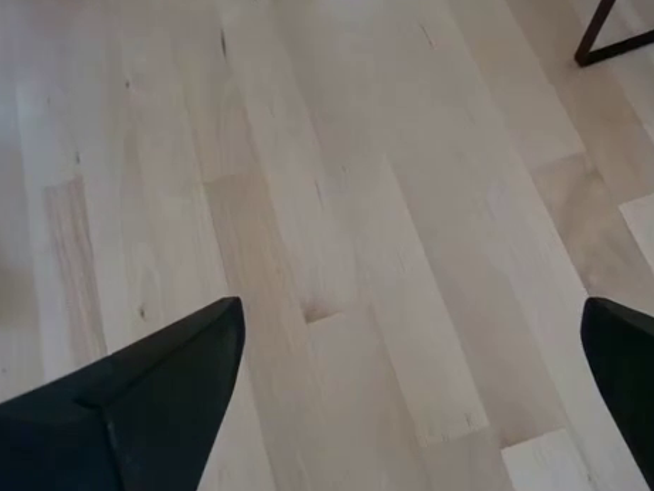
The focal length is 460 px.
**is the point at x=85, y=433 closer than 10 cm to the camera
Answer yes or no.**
Yes

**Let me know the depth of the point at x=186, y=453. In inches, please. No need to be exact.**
3 in

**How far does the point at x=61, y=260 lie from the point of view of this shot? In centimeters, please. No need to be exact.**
37 cm

